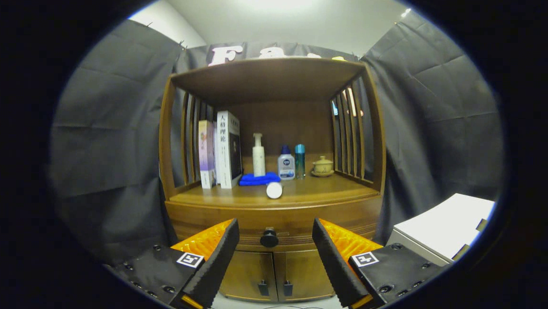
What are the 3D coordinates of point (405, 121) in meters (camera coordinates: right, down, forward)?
(0.955, -0.288, 0.807)

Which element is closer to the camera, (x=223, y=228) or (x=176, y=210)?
(x=223, y=228)

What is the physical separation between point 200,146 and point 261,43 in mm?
1436

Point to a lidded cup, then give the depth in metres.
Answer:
[322, 166], 0.548 metres

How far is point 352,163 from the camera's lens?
1.571 ft

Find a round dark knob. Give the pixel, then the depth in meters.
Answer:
(269,237), 0.262 meters

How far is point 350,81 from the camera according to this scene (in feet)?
1.368

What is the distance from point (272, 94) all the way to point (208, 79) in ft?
0.855

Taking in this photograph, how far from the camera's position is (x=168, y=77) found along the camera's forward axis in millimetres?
315

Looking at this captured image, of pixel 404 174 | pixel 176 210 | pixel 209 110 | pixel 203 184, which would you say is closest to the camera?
pixel 176 210

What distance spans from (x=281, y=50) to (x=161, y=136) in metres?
1.425

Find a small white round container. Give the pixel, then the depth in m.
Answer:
(274, 190), 0.341 m

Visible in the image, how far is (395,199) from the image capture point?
789 mm

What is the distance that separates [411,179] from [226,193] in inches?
41.38

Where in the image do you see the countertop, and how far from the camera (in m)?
(303, 191), 0.391 m

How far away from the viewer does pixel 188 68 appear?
3.168ft

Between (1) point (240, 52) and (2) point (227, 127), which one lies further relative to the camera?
(1) point (240, 52)

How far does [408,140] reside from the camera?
76.8cm

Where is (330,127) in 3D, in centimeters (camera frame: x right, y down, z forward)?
(24.7, -13.7, 64.9)

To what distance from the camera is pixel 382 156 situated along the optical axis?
29.7 centimetres

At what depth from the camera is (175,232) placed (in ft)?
0.995

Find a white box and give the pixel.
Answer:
(443, 227)

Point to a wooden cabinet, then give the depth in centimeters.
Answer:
[274, 125], 65.4 centimeters
